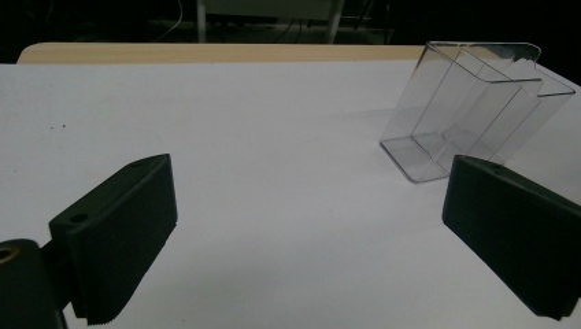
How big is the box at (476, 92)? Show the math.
Real size ≈ 16.3 cm
Edges: (398, 166), (529, 43)
Size in the image = √((529 - 398)² + (166 - 43)²) = 180 px
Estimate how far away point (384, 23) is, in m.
2.327
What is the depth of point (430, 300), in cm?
18.9
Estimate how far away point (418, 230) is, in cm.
22.7
